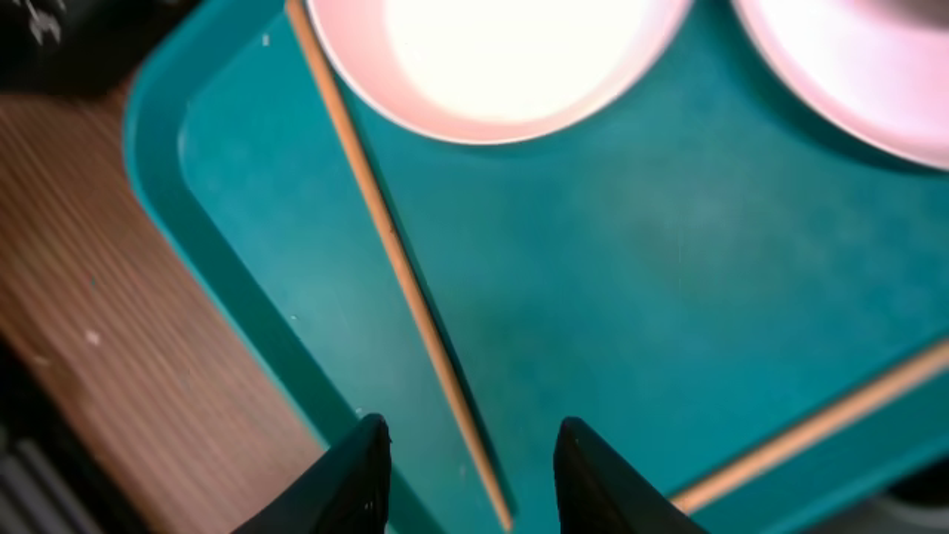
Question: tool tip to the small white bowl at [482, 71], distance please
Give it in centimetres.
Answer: 14.0 cm

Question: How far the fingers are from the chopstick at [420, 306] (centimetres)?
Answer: 11.7 cm

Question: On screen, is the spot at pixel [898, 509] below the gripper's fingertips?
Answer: yes

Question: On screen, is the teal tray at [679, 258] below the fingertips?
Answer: no

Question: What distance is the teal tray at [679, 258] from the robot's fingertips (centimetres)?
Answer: 13.1 cm

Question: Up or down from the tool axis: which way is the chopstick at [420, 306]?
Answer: down

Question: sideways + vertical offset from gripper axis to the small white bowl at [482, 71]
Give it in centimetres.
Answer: right: 0.4 cm; up: 6.2 cm

